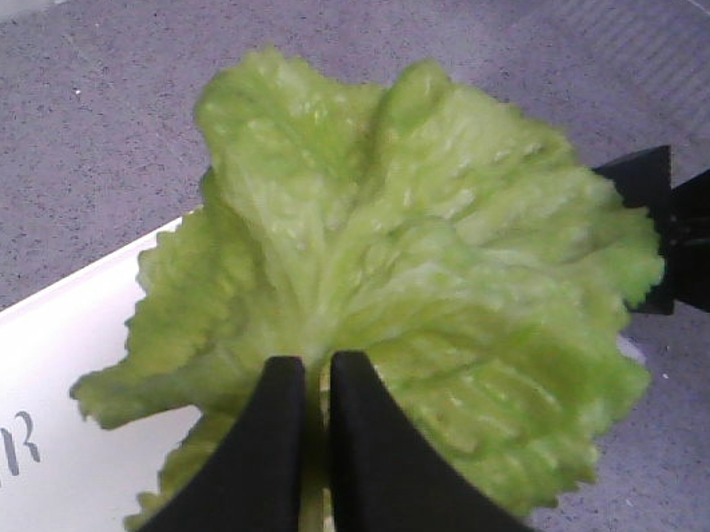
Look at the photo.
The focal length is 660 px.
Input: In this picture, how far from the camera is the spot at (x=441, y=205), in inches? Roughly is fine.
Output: Approximately 6 inches.
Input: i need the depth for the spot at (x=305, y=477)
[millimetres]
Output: That's 112 millimetres.
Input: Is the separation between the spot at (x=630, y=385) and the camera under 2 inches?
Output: No
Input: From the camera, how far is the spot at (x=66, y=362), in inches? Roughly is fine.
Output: 15 inches, roughly.
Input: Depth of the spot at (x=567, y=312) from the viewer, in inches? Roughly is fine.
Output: About 5 inches.
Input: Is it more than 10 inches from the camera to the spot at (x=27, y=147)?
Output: Yes
